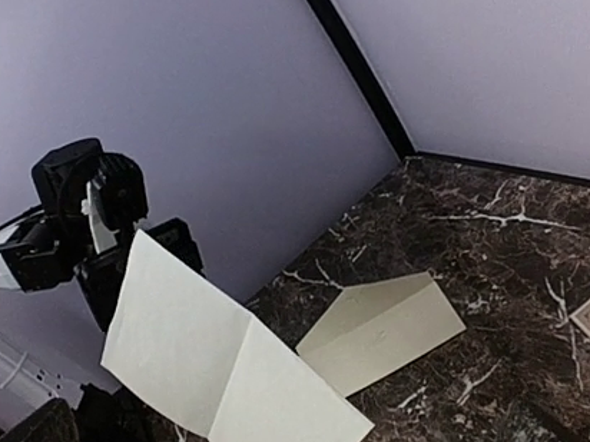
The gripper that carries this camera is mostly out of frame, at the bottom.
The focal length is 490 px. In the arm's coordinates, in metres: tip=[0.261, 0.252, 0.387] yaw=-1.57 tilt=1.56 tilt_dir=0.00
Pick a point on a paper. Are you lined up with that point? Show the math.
Paper: pixel (189, 351)
Where the gripper would land if it went straight down: below the picture
Error right in the picture ≈ -0.121 m
Error up in the picture ≈ 0.156 m
Picture right, in the arm's axes = (cos(yaw), sin(yaw)) = (cos(-1.57), sin(-1.57)) = (0.001, -1.000)
Picture up, in the arm's axes = (-sin(yaw), cos(yaw)) = (1.000, 0.001)
Move = error right · picture right + error up · picture up = -0.121 · (0.001, -1.000) + 0.156 · (1.000, 0.001) = (0.156, 0.121) m
Target = tip + move = (0.261, 0.252) + (0.156, 0.121) = (0.417, 0.373) m
Distance to move = √(0.156² + 0.121²) = 0.197 m
Lined up (within 0.02 m)? 0.197 ≥ 0.02, so no
